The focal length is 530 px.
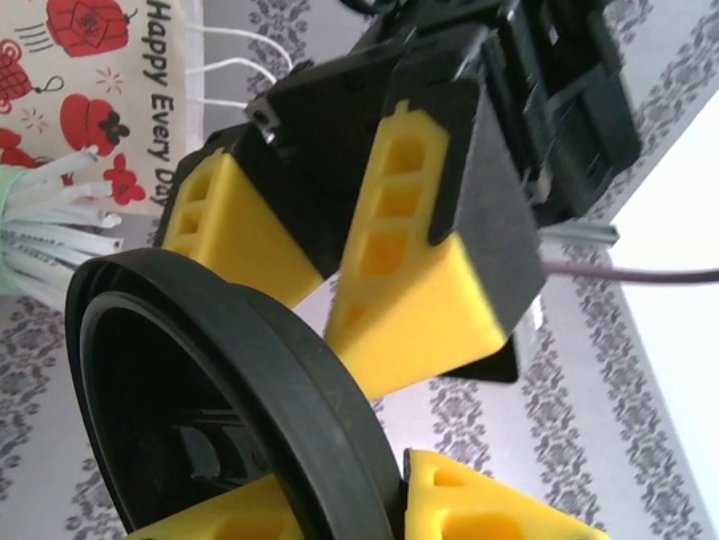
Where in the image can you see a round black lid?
(205,402)

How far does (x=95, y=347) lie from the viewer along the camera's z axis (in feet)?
0.34

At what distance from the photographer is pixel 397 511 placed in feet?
0.23

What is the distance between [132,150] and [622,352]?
0.72m

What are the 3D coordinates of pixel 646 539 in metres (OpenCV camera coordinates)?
(0.352, 0.330, 0.621)

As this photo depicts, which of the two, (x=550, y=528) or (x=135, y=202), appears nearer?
(x=550, y=528)

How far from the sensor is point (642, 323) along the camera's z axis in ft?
2.83

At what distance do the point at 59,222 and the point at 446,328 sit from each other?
473 mm

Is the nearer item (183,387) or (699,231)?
(183,387)

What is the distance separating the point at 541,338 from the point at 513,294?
27.65 inches

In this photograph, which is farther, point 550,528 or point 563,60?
point 563,60

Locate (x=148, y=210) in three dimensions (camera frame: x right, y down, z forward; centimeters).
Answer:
(-20.8, -5.9, 52.0)

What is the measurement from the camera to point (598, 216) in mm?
896

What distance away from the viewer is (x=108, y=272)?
83 mm

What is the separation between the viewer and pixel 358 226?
112 mm

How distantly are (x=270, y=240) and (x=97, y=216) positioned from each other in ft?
1.27

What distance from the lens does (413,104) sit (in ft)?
0.38

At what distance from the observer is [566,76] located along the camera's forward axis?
208 mm
